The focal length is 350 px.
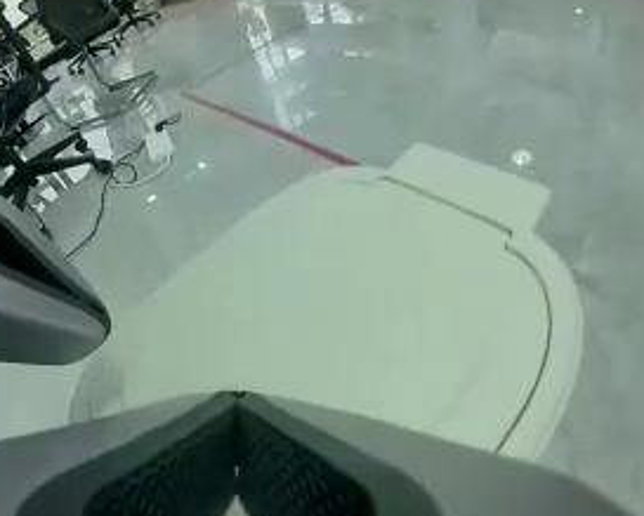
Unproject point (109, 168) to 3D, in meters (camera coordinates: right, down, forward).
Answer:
(-0.785, -0.333, 1.142)

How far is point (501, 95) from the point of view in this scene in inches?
37.27

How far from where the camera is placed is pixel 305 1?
2.07 metres

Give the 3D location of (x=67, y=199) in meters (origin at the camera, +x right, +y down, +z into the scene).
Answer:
(-0.946, -0.212, 1.098)

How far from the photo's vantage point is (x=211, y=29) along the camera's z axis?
218.9cm

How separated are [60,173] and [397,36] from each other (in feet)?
5.18

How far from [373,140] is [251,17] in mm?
1898

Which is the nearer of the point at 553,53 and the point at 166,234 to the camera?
the point at 166,234

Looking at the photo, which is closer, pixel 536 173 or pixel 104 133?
pixel 536 173

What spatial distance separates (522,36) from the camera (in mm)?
1158

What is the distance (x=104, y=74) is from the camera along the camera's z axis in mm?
2267

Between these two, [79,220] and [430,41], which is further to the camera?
[430,41]

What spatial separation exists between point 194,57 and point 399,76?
4.449 ft

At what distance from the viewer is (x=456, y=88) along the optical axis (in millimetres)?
1013

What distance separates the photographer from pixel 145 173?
3.561ft

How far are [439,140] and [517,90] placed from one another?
0.34 meters

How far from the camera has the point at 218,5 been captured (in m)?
2.76
